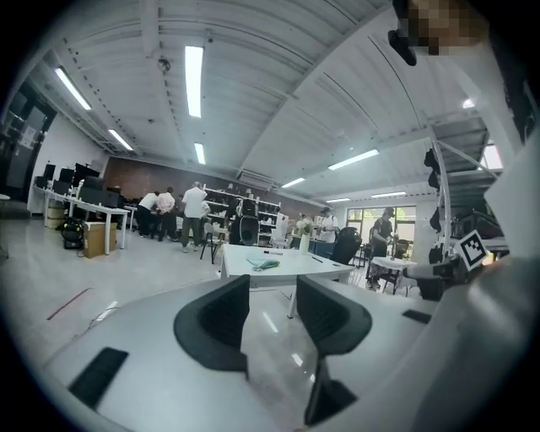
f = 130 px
Which has the larger depth value, the spot at pixel <267, 175> or the spot at pixel <384, 263>?
A. the spot at pixel <267, 175> B. the spot at pixel <384, 263>
A
How far away does the spot at pixel <198, 251> sit from the point where this was shot?
A. 2.94m B. 6.26m
A
What's the 3D distance the spot at pixel <198, 251> to the spot at pixel <242, 189>?
A. 2.90m B. 4.57m
A
Which one is farther, camera-wise: the spot at pixel <362, 121> or the spot at pixel <158, 218>?
A. the spot at pixel <158, 218> B. the spot at pixel <362, 121>
A
At what distance from the camera does the spot at pixel <242, 189> appear?
A. 9.72m B. 4.94m C. 2.52m
B
What's the camera's distance to the spot at pixel <170, 245>?
A. 1.79m B. 4.41m C. 6.92m D. 2.81m
D
How distant is the spot at pixel <158, 218> from the spot at pixel <267, 175>?
A. 4.05m B. 8.10m
A
What's the straight distance from the spot at pixel <170, 245> over to the spot at pixel <362, 121>?
A. 1.25m B. 5.03m C. 2.51m D. 10.10m
B
